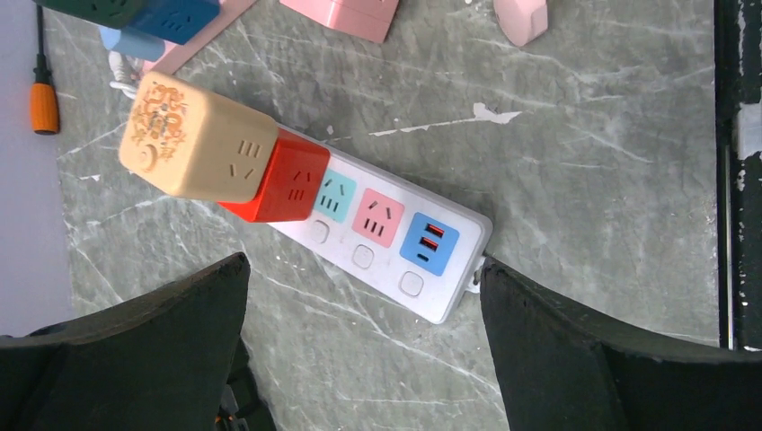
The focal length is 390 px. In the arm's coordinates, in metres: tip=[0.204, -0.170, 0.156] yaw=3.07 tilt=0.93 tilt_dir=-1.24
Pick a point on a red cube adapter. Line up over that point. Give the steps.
Red cube adapter: pixel (287, 193)
Going straight down, the gripper lands at: (454, 236)
Offset right in the image ≈ -0.107 m
Offset up in the image ≈ 0.026 m
Image right, in the arm's axes = (cos(yaw), sin(yaw)) = (cos(3.07), sin(3.07)) = (-0.997, 0.072)
Image up, in the arm's axes = (-sin(yaw), cos(yaw)) = (-0.072, -0.997)
Move = offset right * image right + offset up * image up = -0.107 * (-0.997, 0.072) + 0.026 * (-0.072, -0.997) = (0.105, -0.034) m
Goal = tip + move = (0.204, -0.170) + (0.105, -0.034) = (0.309, -0.204) m
Length of the move = sqrt(0.105^2 + (-0.034)^2) = 0.110 m
Lined up already (within 0.02 m)? 0.110 >= 0.02, so no
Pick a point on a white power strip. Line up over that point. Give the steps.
White power strip: pixel (395, 233)
Going straight down, the gripper lands at: (454, 236)
Offset right in the image ≈ -0.042 m
Offset up in the image ≈ -0.001 m
Image right, in the arm's axes = (cos(yaw), sin(yaw)) = (cos(3.07), sin(3.07)) = (-0.997, 0.072)
Image up, in the arm's axes = (-sin(yaw), cos(yaw)) = (-0.072, -0.997)
Move = offset right * image right + offset up * image up = -0.042 * (-0.997, 0.072) + (-0.001) * (-0.072, -0.997) = (0.042, -0.002) m
Goal = tip + move = (0.204, -0.170) + (0.042, -0.002) = (0.246, -0.172) m
Length of the move = sqrt(0.042^2 + (-0.002)^2) = 0.042 m
Lined up already (within 0.02 m)? 0.042 >= 0.02, so no
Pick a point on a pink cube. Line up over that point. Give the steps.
Pink cube: pixel (360, 18)
Going straight down, the gripper lands at: (454, 236)
Offset right in the image ≈ -0.064 m
Offset up in the image ≈ 0.146 m
Image right, in the arm's axes = (cos(yaw), sin(yaw)) = (cos(3.07), sin(3.07)) = (-0.997, 0.072)
Image up, in the arm's axes = (-sin(yaw), cos(yaw)) = (-0.072, -0.997)
Move = offset right * image right + offset up * image up = -0.064 * (-0.997, 0.072) + 0.146 * (-0.072, -0.997) = (0.053, -0.150) m
Goal = tip + move = (0.204, -0.170) + (0.053, -0.150) = (0.257, -0.320) m
Length of the move = sqrt(0.053^2 + (-0.150)^2) = 0.159 m
Lined up already (within 0.02 m)? 0.159 >= 0.02, so no
